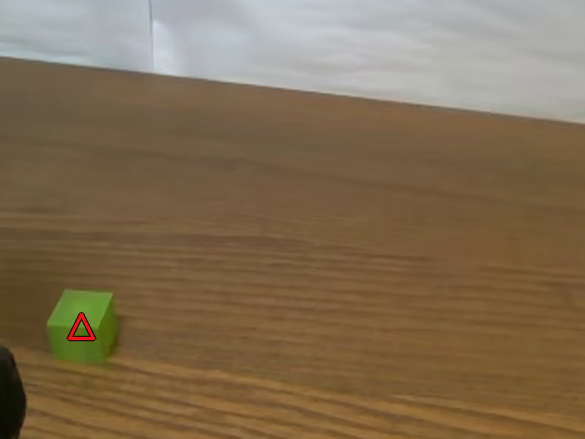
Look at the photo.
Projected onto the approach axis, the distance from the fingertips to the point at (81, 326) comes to 6.4 inches.
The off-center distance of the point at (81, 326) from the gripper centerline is 4.8 inches to the left.
